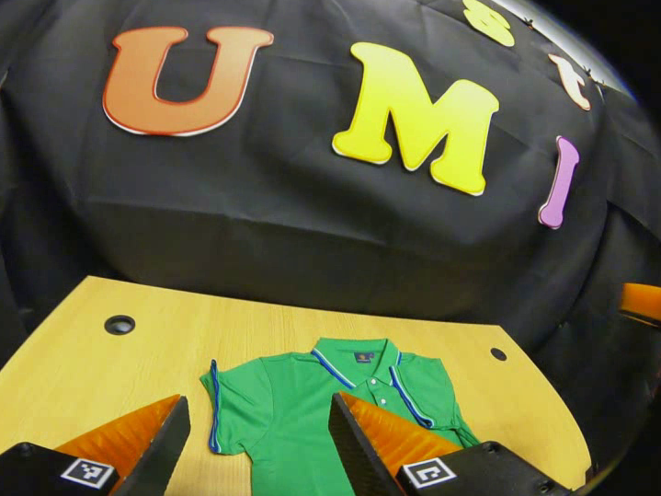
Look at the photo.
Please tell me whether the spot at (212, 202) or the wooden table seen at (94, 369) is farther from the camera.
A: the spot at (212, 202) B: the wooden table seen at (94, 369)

A

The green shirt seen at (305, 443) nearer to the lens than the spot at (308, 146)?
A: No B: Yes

B

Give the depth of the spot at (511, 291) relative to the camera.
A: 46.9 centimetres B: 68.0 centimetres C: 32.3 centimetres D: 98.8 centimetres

B

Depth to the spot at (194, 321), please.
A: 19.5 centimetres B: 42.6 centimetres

B

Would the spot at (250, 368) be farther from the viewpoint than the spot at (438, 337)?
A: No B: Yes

A

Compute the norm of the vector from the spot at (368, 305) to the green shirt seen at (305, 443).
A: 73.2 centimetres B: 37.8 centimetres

B

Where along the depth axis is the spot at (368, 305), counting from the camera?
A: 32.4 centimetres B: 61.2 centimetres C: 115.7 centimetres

B

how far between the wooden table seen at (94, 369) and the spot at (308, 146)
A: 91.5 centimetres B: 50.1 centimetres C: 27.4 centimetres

B

